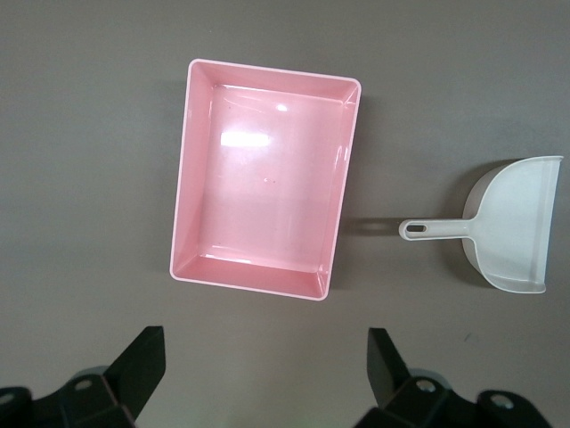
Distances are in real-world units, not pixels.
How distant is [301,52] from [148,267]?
461mm

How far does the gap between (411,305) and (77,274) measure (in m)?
0.612

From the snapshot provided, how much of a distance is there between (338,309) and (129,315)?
38.6 cm

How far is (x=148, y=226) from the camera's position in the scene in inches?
24.17

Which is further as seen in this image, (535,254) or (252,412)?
(252,412)

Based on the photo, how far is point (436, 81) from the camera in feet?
1.873

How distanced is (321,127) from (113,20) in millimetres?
390

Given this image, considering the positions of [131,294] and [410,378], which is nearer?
[410,378]

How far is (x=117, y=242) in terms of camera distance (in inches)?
24.39

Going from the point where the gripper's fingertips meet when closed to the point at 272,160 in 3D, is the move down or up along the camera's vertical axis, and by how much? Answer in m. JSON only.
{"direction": "up", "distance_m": 0.161}

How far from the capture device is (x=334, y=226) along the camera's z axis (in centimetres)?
53.6

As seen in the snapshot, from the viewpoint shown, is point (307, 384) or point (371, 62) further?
point (307, 384)

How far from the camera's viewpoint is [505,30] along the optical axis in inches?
21.98

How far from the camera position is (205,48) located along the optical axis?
0.574m

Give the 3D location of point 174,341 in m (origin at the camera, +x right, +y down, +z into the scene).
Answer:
(-0.212, 0.231, 0.641)

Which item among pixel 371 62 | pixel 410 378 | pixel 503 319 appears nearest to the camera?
pixel 410 378

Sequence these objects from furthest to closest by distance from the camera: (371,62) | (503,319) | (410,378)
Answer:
(503,319), (371,62), (410,378)

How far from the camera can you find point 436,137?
58.3cm

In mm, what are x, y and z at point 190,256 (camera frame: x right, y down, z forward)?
(-165, 65, 584)

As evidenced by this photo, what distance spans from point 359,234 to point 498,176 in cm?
24.5

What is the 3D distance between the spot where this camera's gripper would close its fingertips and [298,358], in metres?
0.515

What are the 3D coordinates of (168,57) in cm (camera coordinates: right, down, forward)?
(-20.0, -27.0, 57.7)

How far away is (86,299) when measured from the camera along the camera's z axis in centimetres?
63.5

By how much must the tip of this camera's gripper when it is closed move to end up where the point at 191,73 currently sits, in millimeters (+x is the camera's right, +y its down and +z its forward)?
(-125, -266, 322)

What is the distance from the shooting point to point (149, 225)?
2.014 ft

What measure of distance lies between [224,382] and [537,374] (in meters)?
0.581

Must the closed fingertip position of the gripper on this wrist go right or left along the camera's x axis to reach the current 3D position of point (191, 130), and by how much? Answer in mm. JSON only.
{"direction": "left", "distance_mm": 135}
